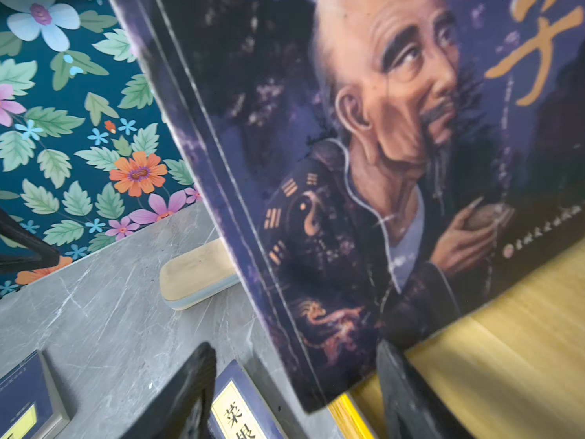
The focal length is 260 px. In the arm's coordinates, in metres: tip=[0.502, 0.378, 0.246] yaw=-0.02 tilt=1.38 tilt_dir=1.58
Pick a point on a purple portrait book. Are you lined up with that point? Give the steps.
Purple portrait book: at (389, 158)
Spot straight below the gripper: (290, 353)
Offset right in the image ≈ 0.039 m
Offset up in the image ≈ 0.031 m
Image right, in the arm's axes = (cos(yaw), sin(yaw)) = (cos(-0.02), sin(-0.02)) = (1.000, -0.020)
Image up, in the arm's axes = (-sin(yaw), cos(yaw)) = (0.020, 1.000)
Move = offset right × image right + offset up × image up = 0.039 × (1.000, -0.020) + 0.031 × (0.020, 1.000) = (0.040, 0.030) m
Target = tip + move = (0.502, 0.378) + (0.040, 0.030) = (0.542, 0.408) m
Distance to move = √(0.040² + 0.030²) = 0.050 m
Lined up (within 0.02 m)? 0.050 ≥ 0.02, so no
